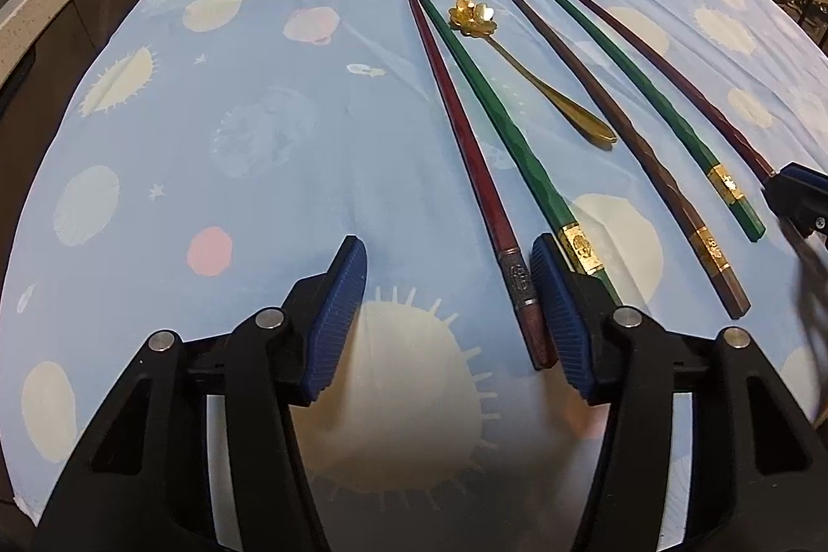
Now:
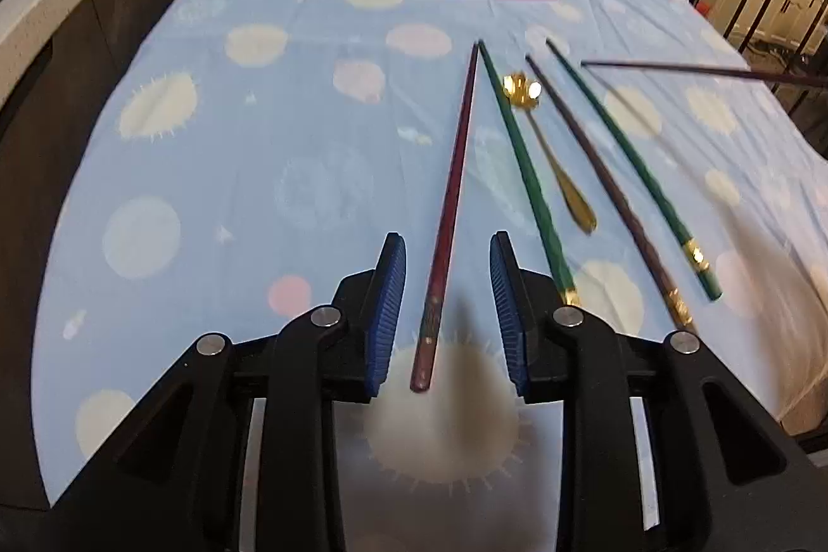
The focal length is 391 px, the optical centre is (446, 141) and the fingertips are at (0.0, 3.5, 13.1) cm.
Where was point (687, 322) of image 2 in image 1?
[723, 268]
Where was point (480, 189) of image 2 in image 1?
[440, 117]
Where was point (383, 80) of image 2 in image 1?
[337, 21]
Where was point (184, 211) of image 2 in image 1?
[125, 175]
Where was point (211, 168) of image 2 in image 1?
[155, 129]
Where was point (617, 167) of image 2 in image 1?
[615, 87]
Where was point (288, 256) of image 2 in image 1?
[217, 204]
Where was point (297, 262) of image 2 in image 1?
[225, 209]
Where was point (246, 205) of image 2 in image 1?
[182, 158]
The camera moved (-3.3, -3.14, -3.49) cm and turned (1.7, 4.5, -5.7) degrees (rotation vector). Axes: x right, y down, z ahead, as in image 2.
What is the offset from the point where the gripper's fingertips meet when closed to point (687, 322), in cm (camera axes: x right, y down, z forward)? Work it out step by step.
Same point in image 1: (723, 268)
Lens distortion: too large to triangulate
Depth by eye ≈ 15.7 cm
Right of the camera ≈ 12.4 cm
Down from the camera ≈ 9.3 cm
From the fingertips = (right, down, depth) − fingertips = (12.4, 9.3, 15.7) − (0.0, 3.5, 13.1) = (12.4, 5.8, 2.6) cm
Would the fingertips close on that exact spot? no
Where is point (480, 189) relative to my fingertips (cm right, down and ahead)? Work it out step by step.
Same point in image 1: (440, 117)
Lens distortion: small
With the camera's turn undone = (440, 117) rotated by (-1.7, -4.5, 5.7) degrees = (411, 127)
Disparity in x = 411 − 480 = -69 px
Pixels from centre = 411 − 446 = -35 px
Depth = (focal length × move right − pixels from centre × move ahead) / disparity = (391 × (-3.3) − (-35) × (-3.49)) / (-69) = (-1290.3 − 122.15) / (-69) = -1412.45 / (-69) = 20.5 cm
Right of the camera = (x − centre x) × depth / focal length = (480 − 446) × 20.5 / 391 = 1.8 cm
Down from the camera = (y − centre y) × depth / focal length = (189 − 141) × 20.5 / 391 = 2.5 cm
From the fingertips = (right, down, depth) − fingertips = (1.8, 2.5, 20.5) − (0.0, 3.5, 13.1) = (1.8, -1.0, 7.4) cm
Would the fingertips close on that exact spot? no
